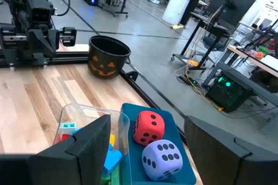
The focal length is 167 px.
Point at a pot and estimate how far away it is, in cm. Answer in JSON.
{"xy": [102, 58], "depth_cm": 65.1}
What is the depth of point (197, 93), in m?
3.081
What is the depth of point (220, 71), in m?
3.225
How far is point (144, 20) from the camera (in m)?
5.689
